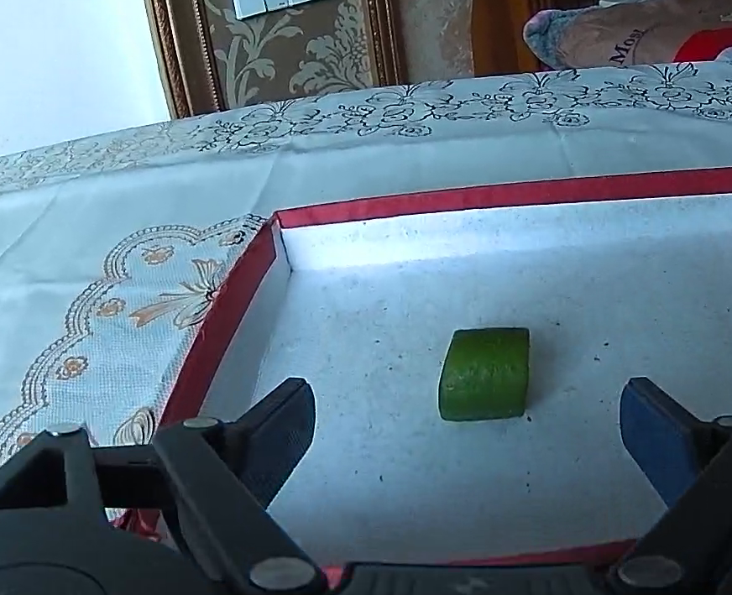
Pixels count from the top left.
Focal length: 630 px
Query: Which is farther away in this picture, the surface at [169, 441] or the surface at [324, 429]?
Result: The surface at [324, 429].
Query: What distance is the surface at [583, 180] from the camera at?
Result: 290 millimeters.
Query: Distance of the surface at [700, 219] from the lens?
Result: 286 millimeters.
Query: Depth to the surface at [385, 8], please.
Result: 993 millimeters.
